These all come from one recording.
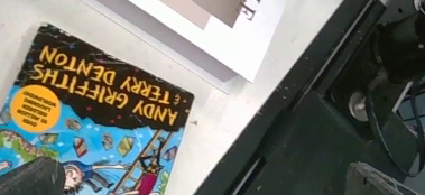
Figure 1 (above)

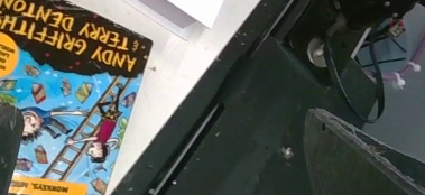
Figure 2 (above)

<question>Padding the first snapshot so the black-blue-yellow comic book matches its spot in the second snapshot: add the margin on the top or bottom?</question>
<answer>Bottom.</answer>
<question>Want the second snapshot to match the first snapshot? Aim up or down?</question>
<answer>Up.</answer>
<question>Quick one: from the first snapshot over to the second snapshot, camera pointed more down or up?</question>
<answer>Down.</answer>
